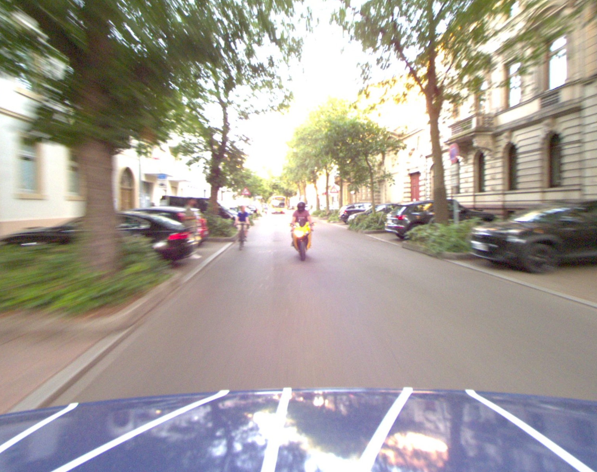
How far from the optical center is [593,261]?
7.78m

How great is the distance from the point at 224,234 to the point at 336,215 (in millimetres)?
16918

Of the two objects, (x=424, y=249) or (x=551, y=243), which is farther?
(x=424, y=249)

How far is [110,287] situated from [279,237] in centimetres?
1341

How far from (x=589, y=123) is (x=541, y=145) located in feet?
8.10

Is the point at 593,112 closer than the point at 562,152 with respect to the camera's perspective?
Yes

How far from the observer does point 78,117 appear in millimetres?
4750

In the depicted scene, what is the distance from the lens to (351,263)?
1038 centimetres

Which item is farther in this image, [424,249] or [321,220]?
[321,220]

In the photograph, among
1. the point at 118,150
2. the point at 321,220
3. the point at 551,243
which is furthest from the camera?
the point at 321,220

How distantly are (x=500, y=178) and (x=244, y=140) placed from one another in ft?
42.1

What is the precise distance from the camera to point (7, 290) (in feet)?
15.5

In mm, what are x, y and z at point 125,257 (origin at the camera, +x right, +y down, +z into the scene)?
(-2898, 352, 5886)

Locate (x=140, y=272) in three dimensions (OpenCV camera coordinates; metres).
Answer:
(-2.57, 0.58, 5.75)

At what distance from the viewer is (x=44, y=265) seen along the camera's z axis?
19.0 feet

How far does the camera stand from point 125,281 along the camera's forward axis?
551 cm

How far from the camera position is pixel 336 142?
19898mm

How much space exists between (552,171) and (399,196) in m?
17.0

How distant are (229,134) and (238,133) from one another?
467 millimetres

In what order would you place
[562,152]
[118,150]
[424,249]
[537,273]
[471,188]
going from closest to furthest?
[118,150]
[537,273]
[424,249]
[562,152]
[471,188]

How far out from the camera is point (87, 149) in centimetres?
481

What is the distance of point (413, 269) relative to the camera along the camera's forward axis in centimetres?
935

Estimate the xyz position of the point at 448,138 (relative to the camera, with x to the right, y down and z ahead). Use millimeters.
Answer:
(9637, -6299, 22871)
